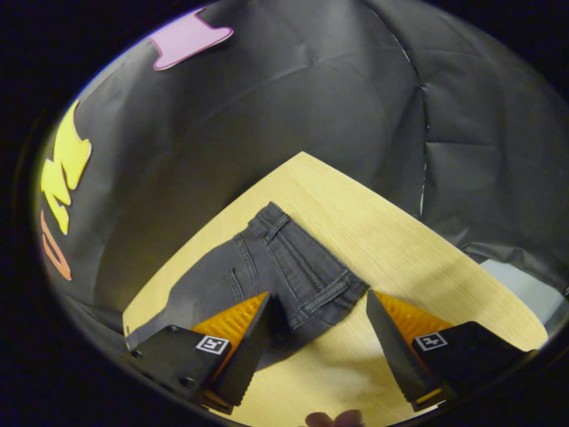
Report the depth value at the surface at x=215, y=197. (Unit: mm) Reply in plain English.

It's about 401 mm away.

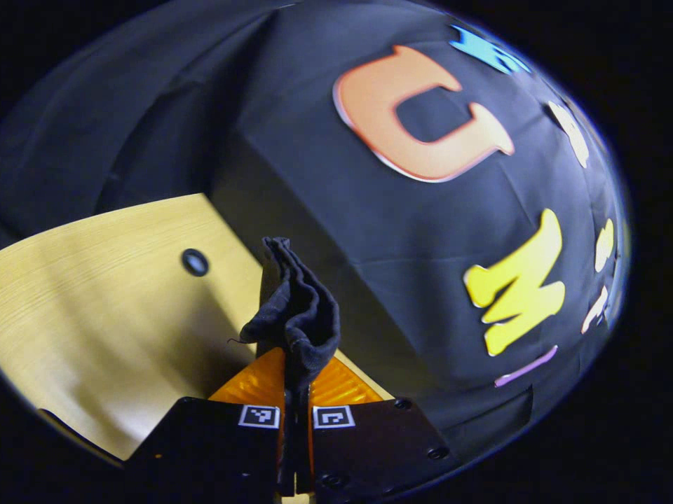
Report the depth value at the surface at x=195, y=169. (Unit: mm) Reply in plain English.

It's about 395 mm away.

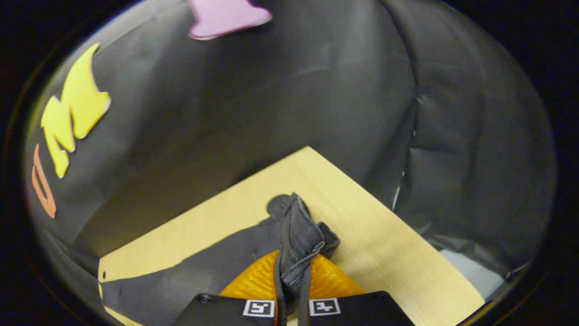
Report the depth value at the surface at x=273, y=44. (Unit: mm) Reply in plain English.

It's about 283 mm away.

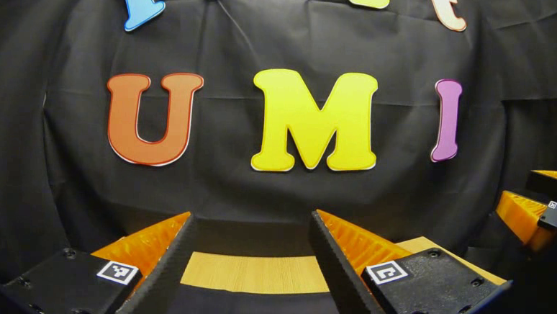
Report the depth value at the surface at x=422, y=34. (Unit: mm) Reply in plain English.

It's about 497 mm away.

